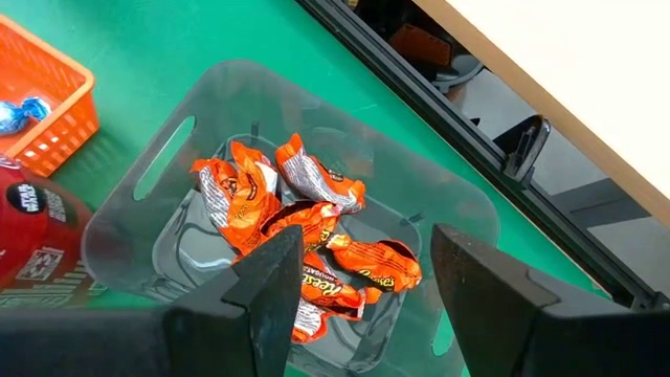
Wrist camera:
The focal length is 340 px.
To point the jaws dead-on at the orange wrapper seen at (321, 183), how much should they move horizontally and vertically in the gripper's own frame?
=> Go 17mm left and 25mm down.
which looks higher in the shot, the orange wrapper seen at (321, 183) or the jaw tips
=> The orange wrapper seen at (321, 183) is higher in the shot.
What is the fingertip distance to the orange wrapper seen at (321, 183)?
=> That's about 134mm.
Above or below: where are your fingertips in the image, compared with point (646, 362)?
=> The fingertips appear above point (646, 362) in the image.
